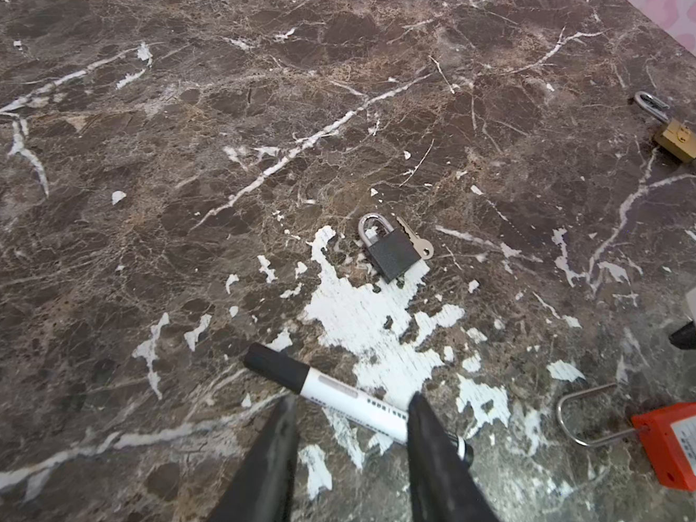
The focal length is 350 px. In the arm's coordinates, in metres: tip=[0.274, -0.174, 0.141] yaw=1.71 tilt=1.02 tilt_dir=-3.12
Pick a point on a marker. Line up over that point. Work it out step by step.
Marker: pixel (323, 384)
Where the gripper would land: (304, 431)
Offset right in the image ≈ 0.008 m
Offset up in the image ≈ 0.021 m
Image right, in the arm's axes = (cos(yaw), sin(yaw)) = (cos(1.71), sin(1.71)) = (-0.139, 0.990)
Image up, in the arm's axes = (-sin(yaw), cos(yaw)) = (-0.990, -0.139)
Move = offset right × image right + offset up × image up = 0.008 × (-0.139, 0.990) + 0.021 × (-0.990, -0.139) = (-0.022, 0.005) m
New position = tip + move = (0.274, -0.174) + (-0.022, 0.005) = (0.252, -0.169) m
Length of the move = √((-0.022)² + 0.005²) = 0.023 m
Already lined up (within 0.02 m)? 0.023 ≥ 0.02, so no
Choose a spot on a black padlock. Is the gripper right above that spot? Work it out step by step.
Black padlock: pixel (391, 250)
Where the gripper would land: (304, 431)
Offset right in the image ≈ 0.056 m
Offset up in the image ≈ 0.106 m
Image right, in the arm's axes = (cos(yaw), sin(yaw)) = (cos(1.71), sin(1.71)) = (-0.139, 0.990)
Image up, in the arm's axes = (-sin(yaw), cos(yaw)) = (-0.990, -0.139)
Move = offset right × image right + offset up × image up = 0.056 × (-0.139, 0.990) + 0.106 × (-0.990, -0.139) = (-0.113, 0.041) m
New position = tip + move = (0.274, -0.174) + (-0.113, 0.041) = (0.161, -0.133) m
Length of the move = √((-0.113)² + 0.041²) = 0.120 m
Lined up (within 0.02 m)? 0.120 ≥ 0.02, so no
